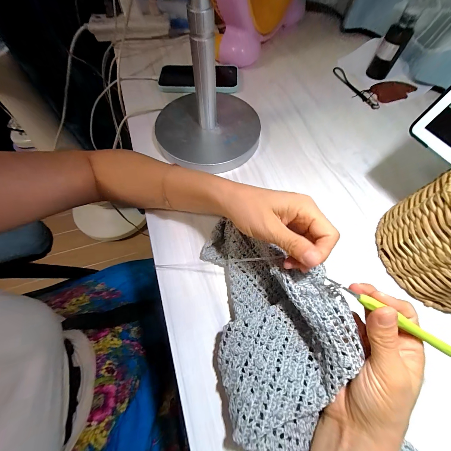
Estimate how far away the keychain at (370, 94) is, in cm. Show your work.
Edge pixels: (332, 69), (416, 90)
Actual size ≈ 18.3 cm
Apparent size = √((416 − 332)² + (90 − 69)²) = 87 px
Focal length ≈ 220 px
Depth = focal length × actual size ÷ apparent size = 220 × 18.3 ÷ 87 = 46.3 cm
